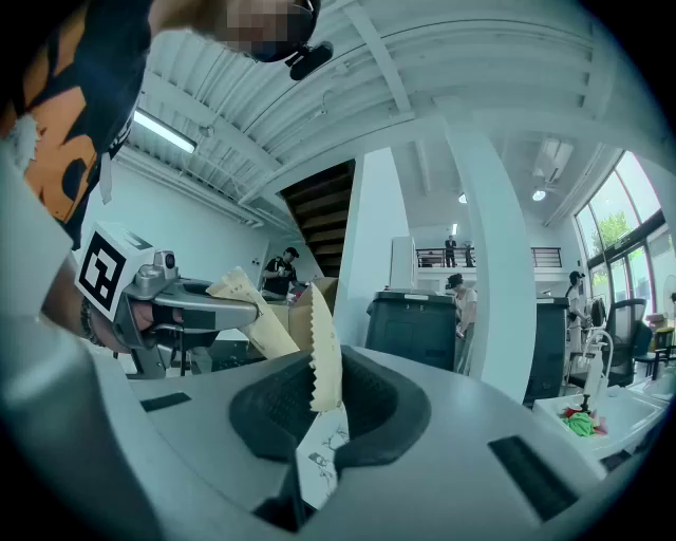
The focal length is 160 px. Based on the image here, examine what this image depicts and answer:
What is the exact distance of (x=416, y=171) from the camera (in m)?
3.993

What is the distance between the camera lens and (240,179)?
7.442 ft

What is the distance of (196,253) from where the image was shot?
250.5cm

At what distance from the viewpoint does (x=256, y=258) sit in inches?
139.83

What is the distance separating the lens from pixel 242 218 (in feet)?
10.270

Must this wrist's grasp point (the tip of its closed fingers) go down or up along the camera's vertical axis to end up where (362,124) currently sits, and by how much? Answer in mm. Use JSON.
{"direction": "up", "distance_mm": 1377}

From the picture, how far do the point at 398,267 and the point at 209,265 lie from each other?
342.8cm

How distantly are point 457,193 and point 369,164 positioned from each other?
4.897m

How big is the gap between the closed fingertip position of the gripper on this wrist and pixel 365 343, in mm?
1017

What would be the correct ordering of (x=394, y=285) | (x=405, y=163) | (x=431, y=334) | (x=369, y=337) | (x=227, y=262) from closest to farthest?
(x=431, y=334) < (x=369, y=337) < (x=394, y=285) < (x=227, y=262) < (x=405, y=163)

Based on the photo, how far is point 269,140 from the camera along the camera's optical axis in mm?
1555

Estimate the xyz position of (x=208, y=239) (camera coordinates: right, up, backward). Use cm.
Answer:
(-256.7, 57.1, -268.7)

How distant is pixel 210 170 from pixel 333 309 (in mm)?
3008

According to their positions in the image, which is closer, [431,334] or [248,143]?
[431,334]

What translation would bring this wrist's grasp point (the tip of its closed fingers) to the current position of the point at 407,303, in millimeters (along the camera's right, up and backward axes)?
(438, -166, -790)

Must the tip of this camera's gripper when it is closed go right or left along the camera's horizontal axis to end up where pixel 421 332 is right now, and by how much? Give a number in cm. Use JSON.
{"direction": "right", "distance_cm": 50.5}

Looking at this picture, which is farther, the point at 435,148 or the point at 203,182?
the point at 435,148

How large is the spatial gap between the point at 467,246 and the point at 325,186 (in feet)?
18.528

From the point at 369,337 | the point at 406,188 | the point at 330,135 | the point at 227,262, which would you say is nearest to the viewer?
the point at 369,337

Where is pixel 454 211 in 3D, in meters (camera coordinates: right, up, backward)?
(4.089, 1.915, -4.542)

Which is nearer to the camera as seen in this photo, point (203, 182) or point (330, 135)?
point (330, 135)

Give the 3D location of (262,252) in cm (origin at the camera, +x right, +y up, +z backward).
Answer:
(-179.7, 38.2, -368.9)

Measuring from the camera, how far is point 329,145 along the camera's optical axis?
137.0 cm

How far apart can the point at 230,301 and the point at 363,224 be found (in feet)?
4.134

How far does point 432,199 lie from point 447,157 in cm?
173.0

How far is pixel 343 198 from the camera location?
2017 mm

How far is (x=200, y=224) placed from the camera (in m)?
2.533
